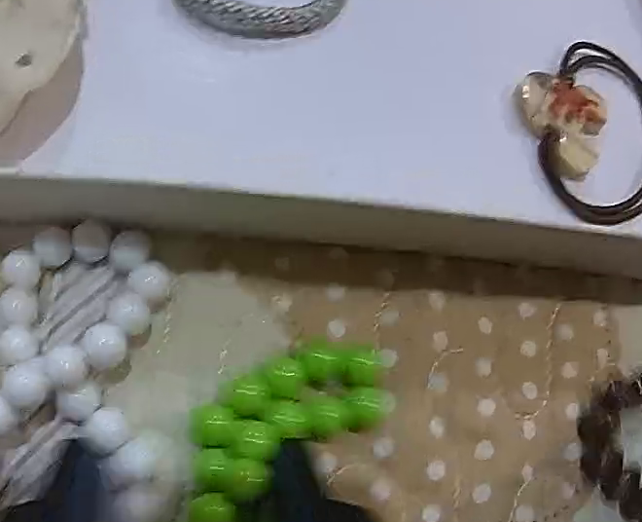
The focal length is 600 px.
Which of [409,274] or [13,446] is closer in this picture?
[13,446]

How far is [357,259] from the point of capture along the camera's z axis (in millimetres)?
149

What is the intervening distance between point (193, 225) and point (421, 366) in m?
0.063

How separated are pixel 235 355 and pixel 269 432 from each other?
0.021 m

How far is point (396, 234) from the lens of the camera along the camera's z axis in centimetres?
13.4

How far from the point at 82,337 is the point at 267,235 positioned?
0.048 meters

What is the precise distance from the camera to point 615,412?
144 mm

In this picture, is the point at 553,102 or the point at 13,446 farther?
the point at 553,102

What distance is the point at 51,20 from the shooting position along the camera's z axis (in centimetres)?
13.1

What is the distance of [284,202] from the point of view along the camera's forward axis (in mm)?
118

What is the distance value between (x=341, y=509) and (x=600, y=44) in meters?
0.201

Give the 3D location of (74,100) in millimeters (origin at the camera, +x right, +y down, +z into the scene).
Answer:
(-65, -44, 148)

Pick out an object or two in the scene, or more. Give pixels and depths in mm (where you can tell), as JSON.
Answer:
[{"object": "charm", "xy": [590, 126], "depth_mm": 178}, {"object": "brown bead bracelet", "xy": [634, 476]}, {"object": "quilted table cover", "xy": [459, 389], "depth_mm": 141}, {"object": "green bead bracelet", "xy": [265, 457]}]

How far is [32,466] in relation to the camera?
112 millimetres

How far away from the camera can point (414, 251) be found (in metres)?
0.153

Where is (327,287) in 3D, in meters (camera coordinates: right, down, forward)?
(0.002, 0.006, 0.144)

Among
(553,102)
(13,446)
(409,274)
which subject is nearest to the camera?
(13,446)

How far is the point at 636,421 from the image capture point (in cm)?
14.8
